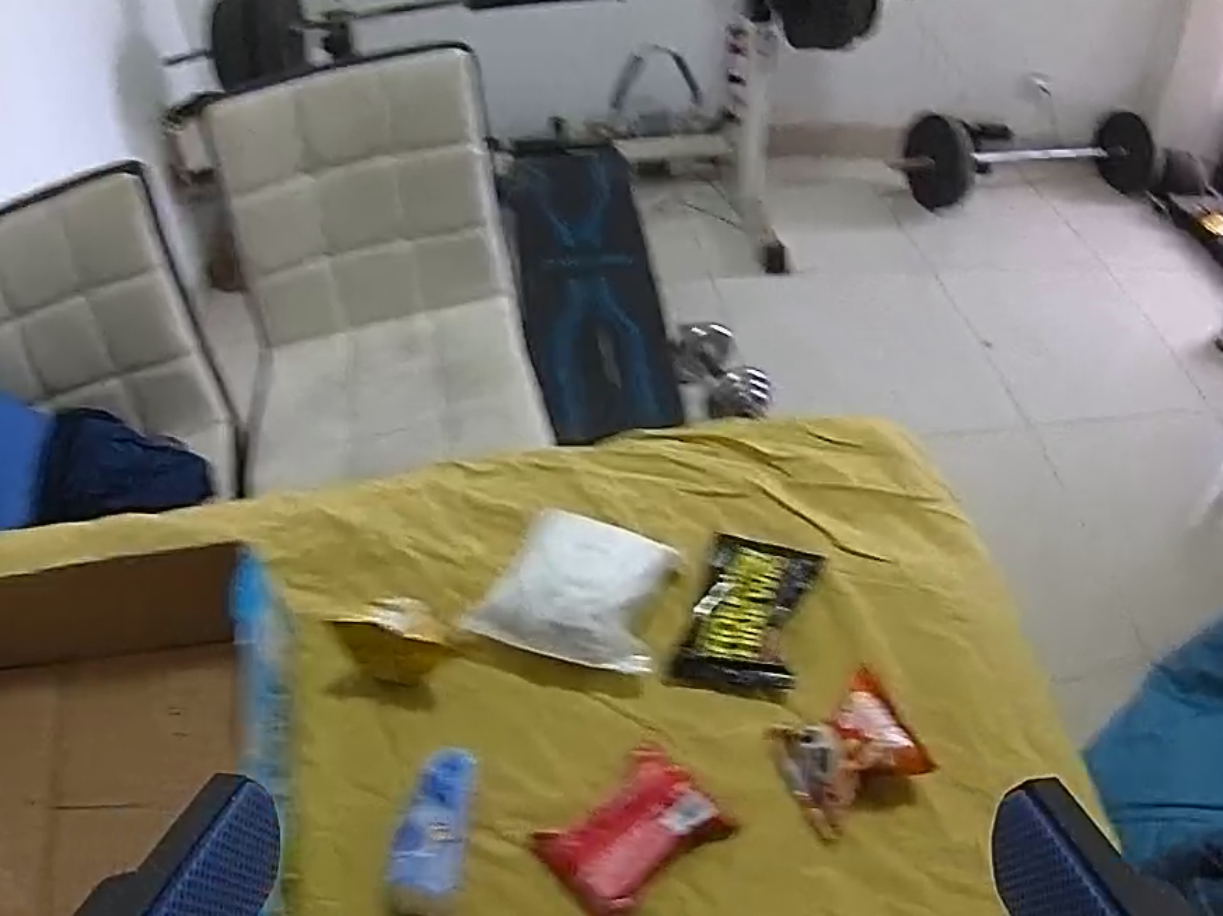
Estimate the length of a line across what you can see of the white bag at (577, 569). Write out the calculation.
True span: about 10.3 cm
Opposite edges: (552, 659), (592, 519)
Apparent span = sqrt((592 - 552)^2 + (659 - 519)^2) = 146 px
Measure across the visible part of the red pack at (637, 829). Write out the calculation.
True span: about 10.0 cm
Opposite edges: (567, 889), (693, 782)
Apparent span = sqrt((693 - 567)^2 + (889 - 782)^2) = 165 px
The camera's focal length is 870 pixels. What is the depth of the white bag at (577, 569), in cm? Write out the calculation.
Distance from the camera = focal length * true span / apparent span = 870 * 10.3 / 146 = 61.4 cm
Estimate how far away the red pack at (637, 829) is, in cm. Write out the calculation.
Distance from the camera = focal length * true span / apparent span = 870 * 10.0 / 165 = 52.7 cm
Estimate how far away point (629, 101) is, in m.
2.121
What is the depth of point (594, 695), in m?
0.576
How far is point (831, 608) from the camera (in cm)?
60.4
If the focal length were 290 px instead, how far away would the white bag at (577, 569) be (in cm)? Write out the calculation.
Distance from the camera = focal length * true span / apparent span = 290 * 10.3 / 146 = 20.5 cm
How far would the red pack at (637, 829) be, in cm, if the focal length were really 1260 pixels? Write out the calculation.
Distance from the camera = focal length * true span / apparent span = 1260 * 10.0 / 165 = 76.4 cm
